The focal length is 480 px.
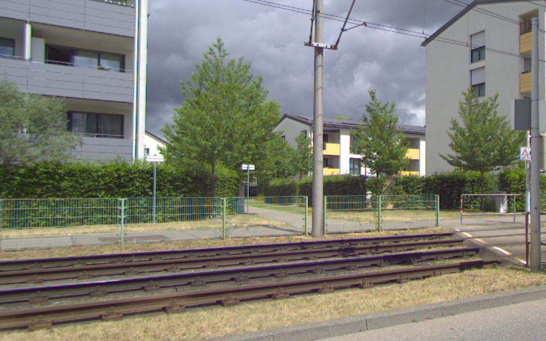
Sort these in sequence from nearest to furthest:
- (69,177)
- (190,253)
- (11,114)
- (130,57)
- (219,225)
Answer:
(190,253) → (219,225) → (11,114) → (69,177) → (130,57)

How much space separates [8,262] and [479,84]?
35.4 m

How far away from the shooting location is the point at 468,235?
1171 cm

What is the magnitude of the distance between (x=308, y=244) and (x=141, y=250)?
3.98 m

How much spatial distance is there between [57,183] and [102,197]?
146cm

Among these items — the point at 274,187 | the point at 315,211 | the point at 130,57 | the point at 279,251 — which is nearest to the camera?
the point at 279,251

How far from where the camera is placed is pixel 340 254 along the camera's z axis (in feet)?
30.1

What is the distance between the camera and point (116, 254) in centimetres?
1033

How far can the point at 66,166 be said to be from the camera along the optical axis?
16.4 m

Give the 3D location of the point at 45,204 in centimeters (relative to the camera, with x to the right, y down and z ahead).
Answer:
(-722, 104, 1612)

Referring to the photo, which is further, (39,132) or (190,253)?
(39,132)

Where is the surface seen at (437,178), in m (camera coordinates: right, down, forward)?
(9.58, 0.47, 27.13)

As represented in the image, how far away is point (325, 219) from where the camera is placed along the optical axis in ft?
57.0

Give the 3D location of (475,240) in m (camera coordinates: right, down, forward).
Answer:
(4.79, 1.60, 10.97)

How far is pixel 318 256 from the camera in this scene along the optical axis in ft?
29.5

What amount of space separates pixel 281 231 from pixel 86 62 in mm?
14292

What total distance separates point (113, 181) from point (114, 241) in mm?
5830

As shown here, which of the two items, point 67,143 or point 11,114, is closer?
point 11,114

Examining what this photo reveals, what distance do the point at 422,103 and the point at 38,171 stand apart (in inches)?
1322

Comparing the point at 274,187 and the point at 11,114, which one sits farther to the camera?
the point at 274,187

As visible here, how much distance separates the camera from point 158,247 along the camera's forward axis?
35.3 ft

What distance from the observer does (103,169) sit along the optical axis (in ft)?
55.3

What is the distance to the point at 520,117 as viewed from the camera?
771 centimetres
